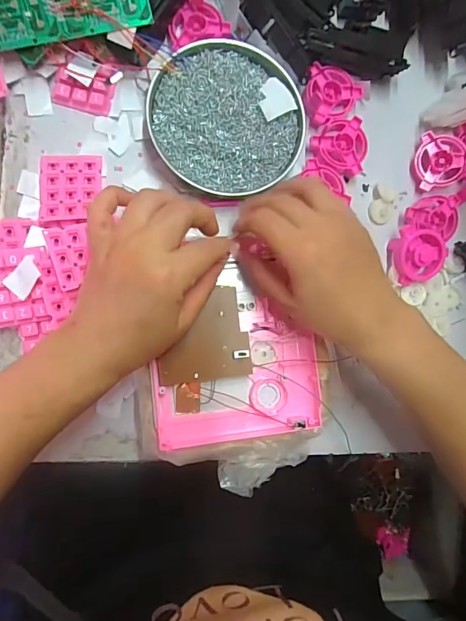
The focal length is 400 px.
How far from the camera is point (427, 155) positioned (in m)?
0.385

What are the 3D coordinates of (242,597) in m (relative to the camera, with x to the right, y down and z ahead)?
(0.006, 0.194, 0.267)

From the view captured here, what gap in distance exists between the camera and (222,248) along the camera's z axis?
0.288 meters

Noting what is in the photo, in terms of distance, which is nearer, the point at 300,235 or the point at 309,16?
the point at 300,235

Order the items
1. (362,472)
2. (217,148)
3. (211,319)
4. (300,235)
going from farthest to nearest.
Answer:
(362,472) > (217,148) > (211,319) > (300,235)

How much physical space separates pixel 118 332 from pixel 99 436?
5.38 inches

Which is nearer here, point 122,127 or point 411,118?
point 122,127

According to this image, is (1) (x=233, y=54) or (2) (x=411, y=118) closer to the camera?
(1) (x=233, y=54)

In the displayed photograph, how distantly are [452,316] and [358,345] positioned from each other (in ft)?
0.571

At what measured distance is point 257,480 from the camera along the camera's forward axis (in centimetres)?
33.1

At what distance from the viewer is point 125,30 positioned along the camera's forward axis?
1.050 ft

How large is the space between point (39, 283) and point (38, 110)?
16.0cm

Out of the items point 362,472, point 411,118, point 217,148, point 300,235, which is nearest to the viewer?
point 300,235

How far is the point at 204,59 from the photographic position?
34.9 cm

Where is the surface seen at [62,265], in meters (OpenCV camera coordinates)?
(-0.134, -0.036, 0.312)

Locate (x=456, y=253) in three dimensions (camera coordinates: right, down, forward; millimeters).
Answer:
(221, -57, 393)

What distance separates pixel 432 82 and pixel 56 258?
0.401m

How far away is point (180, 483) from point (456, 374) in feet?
0.973

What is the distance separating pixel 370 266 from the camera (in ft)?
0.915

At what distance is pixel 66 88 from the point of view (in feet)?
1.115

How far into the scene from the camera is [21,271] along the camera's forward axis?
30.6 cm

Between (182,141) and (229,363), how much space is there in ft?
0.659

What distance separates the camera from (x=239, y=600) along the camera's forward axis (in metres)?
0.265
